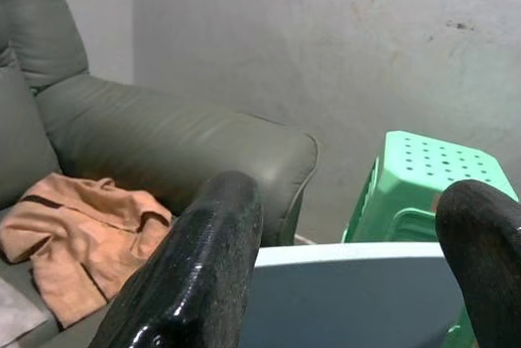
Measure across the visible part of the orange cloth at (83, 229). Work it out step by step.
True size ≈ 20.2 cm
Edges: (34, 279), (124, 189)
Apparent size = √((124 − 34)² + (279 − 189)²) = 127 px
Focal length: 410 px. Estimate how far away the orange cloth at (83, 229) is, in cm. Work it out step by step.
Depth = focal length × true size ÷ apparent size = 410 × 20.2 ÷ 127 = 65.2 cm
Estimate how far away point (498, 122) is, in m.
0.982
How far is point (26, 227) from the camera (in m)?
0.632
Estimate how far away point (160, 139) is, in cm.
81.3
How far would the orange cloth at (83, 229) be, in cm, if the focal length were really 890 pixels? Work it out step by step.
Depth = focal length × true size ÷ apparent size = 890 × 20.2 ÷ 127 = 141.6 cm
